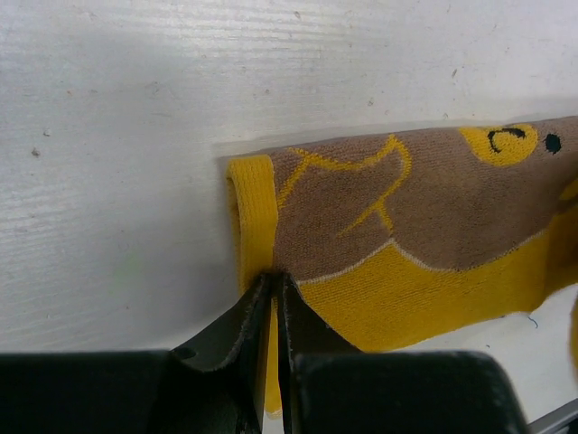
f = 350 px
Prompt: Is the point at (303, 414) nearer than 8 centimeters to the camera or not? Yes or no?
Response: Yes.

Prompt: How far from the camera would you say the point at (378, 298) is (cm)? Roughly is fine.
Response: Approx. 18 centimeters.

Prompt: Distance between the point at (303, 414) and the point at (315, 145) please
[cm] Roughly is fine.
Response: Approx. 12 centimeters.

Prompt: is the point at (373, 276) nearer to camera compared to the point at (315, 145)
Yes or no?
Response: No.

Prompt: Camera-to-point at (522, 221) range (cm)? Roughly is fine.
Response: Approx. 19 centimeters.

